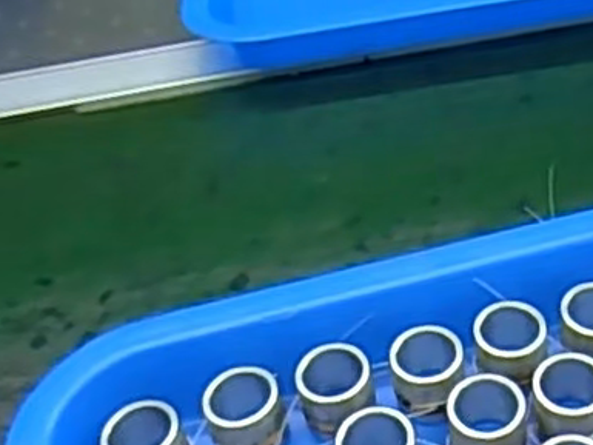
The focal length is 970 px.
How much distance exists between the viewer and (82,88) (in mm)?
563

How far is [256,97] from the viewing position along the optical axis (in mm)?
530

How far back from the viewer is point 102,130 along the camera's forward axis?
52.7 cm

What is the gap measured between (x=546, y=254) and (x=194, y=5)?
27.3 centimetres

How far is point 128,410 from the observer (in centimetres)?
33.4

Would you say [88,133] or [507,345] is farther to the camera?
[88,133]

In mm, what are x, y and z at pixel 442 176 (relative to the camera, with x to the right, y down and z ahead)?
(68, -22, 451)

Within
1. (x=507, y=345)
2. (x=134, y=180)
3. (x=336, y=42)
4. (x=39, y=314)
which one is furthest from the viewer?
(x=336, y=42)

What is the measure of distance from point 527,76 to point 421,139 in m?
0.078

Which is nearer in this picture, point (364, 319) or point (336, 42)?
point (364, 319)

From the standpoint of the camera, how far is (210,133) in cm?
50.7

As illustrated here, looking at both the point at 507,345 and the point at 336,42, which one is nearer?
the point at 507,345

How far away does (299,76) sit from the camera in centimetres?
54.5

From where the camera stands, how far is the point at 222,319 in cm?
34.7

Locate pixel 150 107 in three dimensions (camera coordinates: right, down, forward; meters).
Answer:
(-0.078, -0.063, 0.538)

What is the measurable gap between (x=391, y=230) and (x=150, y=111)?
17.1cm

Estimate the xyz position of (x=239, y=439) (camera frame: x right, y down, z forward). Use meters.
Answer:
(-0.018, 0.071, 0.331)

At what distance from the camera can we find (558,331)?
33.1 cm

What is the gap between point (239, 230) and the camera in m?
0.448

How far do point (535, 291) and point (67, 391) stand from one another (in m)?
0.159

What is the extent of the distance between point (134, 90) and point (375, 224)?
18.9 cm

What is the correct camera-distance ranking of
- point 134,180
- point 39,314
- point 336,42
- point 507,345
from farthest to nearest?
1. point 336,42
2. point 134,180
3. point 39,314
4. point 507,345

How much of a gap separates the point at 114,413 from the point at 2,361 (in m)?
0.099
